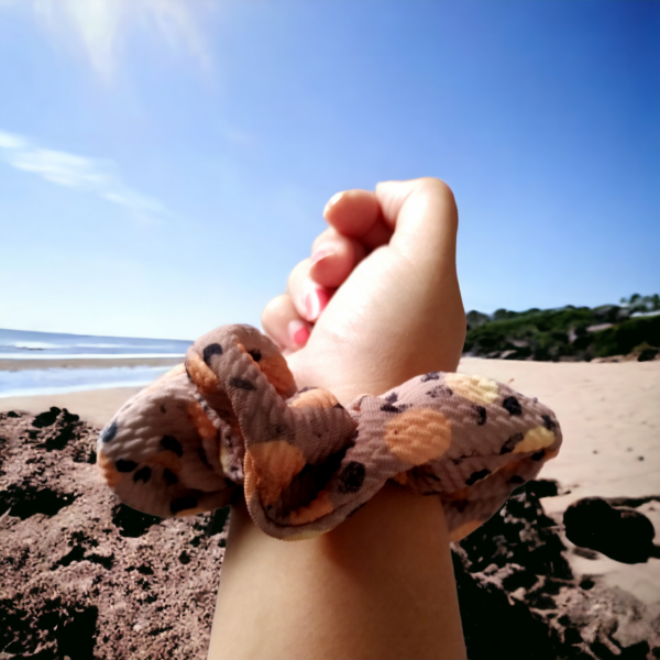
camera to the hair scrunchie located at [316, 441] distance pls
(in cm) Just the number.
10.6
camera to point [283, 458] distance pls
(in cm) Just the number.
10.1
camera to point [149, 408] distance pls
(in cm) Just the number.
11.3
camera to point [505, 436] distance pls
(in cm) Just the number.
11.7
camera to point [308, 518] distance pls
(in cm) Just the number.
10.5
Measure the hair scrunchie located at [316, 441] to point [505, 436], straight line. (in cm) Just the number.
4.8
